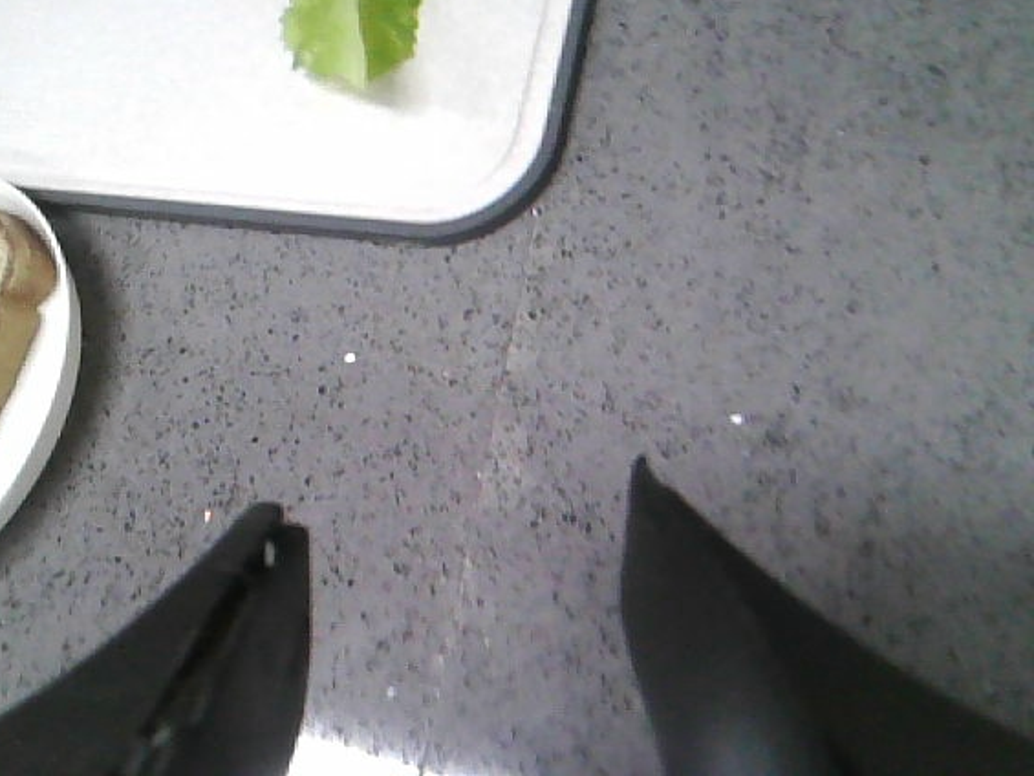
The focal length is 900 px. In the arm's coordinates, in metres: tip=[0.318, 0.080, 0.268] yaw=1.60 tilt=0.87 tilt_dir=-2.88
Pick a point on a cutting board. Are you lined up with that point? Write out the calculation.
Cutting board: pixel (194, 101)
Spot straight below the gripper: (615, 680)
Gap right in the image ≈ -0.147 m
Gap up in the image ≈ 0.222 m
Image right, in the arm's axes = (cos(yaw), sin(yaw)) = (cos(1.60), sin(1.60)) = (-0.029, 1.000)
Image up, in the arm's axes = (-sin(yaw), cos(yaw)) = (-1.000, -0.029)
Move = gap right × image right + gap up × image up = -0.147 × (-0.029, 1.000) + 0.222 × (-1.000, -0.029) = (-0.218, -0.153) m
Target = tip + move = (0.318, 0.080) + (-0.218, -0.153) = (0.100, -0.073) m
Distance to move = √((-0.218)² + (-0.153)²) = 0.266 m
Lined up (within 0.02 m)? 0.266 ≥ 0.02, so no
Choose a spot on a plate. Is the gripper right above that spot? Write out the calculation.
Plate: pixel (48, 374)
Spot straight below the gripper: (615, 680)
Gap right in the image ≈ -0.190 m
Gap up in the image ≈ 0.108 m
Image right, in the arm's axes = (cos(yaw), sin(yaw)) = (cos(1.60), sin(1.60)) = (-0.029, 1.000)
Image up, in the arm's axes = (-sin(yaw), cos(yaw)) = (-1.000, -0.029)
Move = gap right × image right + gap up × image up = -0.190 × (-0.029, 1.000) + 0.108 × (-1.000, -0.029) = (-0.102, -0.193) m
Target = tip + move = (0.318, 0.080) + (-0.102, -0.193) = (0.216, -0.113) m
Distance to move = √((-0.102)² + (-0.193)²) = 0.218 m
Lined up (within 0.02 m)? 0.218 ≥ 0.02, so no
